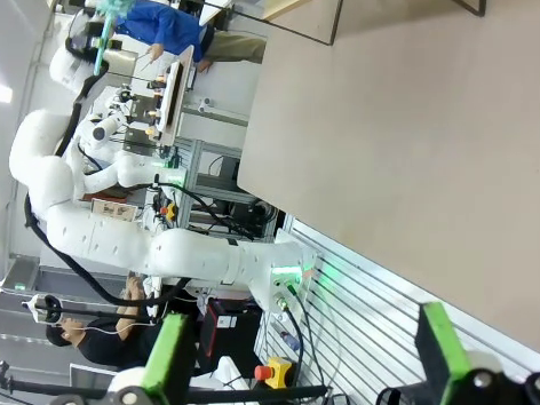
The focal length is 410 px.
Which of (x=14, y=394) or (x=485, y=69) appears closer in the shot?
(x=485, y=69)

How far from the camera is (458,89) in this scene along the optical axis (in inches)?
19.42

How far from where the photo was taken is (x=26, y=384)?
19.86 inches

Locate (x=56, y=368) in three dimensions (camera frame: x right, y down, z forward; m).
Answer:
(-2.151, 1.662, 3.503)

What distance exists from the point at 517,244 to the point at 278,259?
70.1cm

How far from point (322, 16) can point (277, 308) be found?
0.735m

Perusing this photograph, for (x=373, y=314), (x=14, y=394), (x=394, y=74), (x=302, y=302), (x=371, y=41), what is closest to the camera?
(x=394, y=74)

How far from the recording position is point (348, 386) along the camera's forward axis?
2.699ft

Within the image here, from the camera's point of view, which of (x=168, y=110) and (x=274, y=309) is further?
(x=168, y=110)

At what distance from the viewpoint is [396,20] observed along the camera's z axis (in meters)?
0.625

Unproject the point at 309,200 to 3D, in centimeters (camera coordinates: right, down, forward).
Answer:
(7.8, -0.3, 81.0)

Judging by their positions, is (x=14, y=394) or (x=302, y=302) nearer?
(x=302, y=302)

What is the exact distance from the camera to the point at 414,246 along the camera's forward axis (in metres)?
0.535

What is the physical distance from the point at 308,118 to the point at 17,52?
485.4 centimetres

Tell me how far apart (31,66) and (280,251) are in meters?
5.586

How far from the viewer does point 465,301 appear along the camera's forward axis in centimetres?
44.3

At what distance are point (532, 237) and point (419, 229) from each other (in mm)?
176

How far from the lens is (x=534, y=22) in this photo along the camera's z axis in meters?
0.380

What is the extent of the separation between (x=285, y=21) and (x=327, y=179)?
54.2 centimetres

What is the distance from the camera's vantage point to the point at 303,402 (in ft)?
3.100

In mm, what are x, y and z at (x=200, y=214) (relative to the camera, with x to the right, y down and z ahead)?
(-476, 82, 2793)

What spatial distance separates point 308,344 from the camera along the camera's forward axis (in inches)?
38.58

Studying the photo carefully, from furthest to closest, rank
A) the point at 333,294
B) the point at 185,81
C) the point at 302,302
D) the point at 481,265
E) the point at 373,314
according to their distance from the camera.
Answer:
the point at 185,81 > the point at 302,302 > the point at 333,294 > the point at 373,314 > the point at 481,265
